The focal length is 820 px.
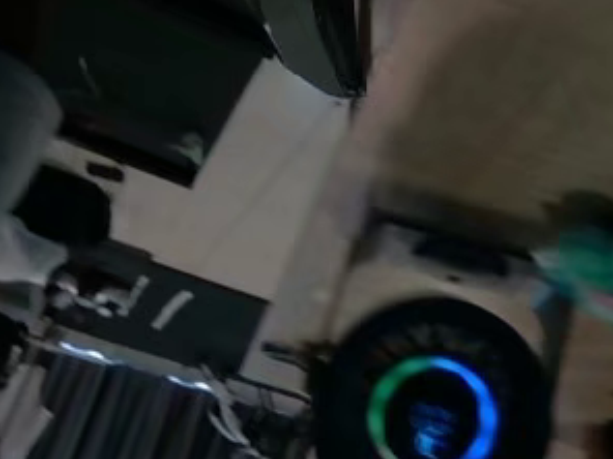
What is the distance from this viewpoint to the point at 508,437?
0.45 meters

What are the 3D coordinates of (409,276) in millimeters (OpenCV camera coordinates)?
(61, 27, 490)

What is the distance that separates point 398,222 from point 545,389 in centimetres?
12.7

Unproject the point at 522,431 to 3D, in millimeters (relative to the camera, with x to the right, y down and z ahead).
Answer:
(118, 110, 447)

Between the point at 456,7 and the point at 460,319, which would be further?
the point at 460,319

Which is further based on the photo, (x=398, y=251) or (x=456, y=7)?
(x=398, y=251)

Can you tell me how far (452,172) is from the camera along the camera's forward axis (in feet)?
1.34

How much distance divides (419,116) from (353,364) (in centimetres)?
15.3

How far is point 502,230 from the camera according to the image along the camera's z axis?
0.45 meters

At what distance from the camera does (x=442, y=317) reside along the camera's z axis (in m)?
0.45

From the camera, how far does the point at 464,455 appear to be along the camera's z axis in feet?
1.47

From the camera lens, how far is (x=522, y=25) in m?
0.28

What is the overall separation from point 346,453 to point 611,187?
0.20 metres

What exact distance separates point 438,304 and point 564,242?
80 millimetres

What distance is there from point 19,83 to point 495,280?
2.370 ft

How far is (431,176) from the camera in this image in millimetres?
417

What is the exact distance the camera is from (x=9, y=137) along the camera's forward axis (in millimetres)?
999

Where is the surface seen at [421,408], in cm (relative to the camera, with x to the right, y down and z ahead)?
(6.3, 9.6, 45.1)

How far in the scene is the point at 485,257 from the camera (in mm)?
486

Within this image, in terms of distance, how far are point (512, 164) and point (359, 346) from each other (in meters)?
0.14
